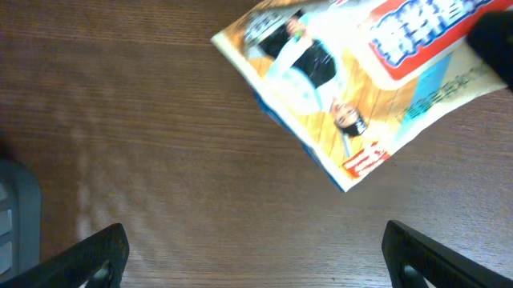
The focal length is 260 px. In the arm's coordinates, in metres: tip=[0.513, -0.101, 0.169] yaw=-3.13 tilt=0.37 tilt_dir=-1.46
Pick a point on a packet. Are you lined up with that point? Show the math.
Packet: at (345, 72)
Going straight down, the gripper lands at: (262, 163)
Offset right in the picture ≈ 0.050 m
Offset up in the picture ≈ 0.072 m
Picture right, in the arm's axes = (cos(yaw), sin(yaw)) = (cos(-3.13), sin(-3.13)) = (-1.000, -0.012)
Picture up, in the arm's axes = (-sin(yaw), cos(yaw)) = (0.012, -1.000)
Move = offset right · picture right + offset up · picture up = 0.050 · (-1.000, -0.012) + 0.072 · (0.012, -1.000) = (-0.049, -0.073) m
Target = tip + move = (0.513, -0.101) + (-0.049, -0.073) = (0.464, -0.174) m
Length of the move = √((-0.049)² + (-0.073)²) = 0.088 m
Lined up (within 0.02 m)? 0.088 ≥ 0.02, so no
